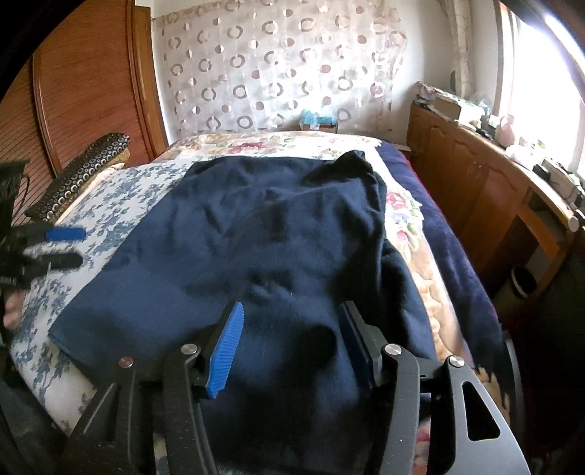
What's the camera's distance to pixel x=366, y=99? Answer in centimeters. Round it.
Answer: 165
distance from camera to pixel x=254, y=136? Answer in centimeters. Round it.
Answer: 144
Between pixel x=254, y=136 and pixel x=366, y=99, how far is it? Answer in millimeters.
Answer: 1060
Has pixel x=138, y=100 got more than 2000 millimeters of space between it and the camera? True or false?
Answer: False.
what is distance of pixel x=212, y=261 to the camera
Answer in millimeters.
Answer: 164
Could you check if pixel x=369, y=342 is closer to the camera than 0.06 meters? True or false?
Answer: False.
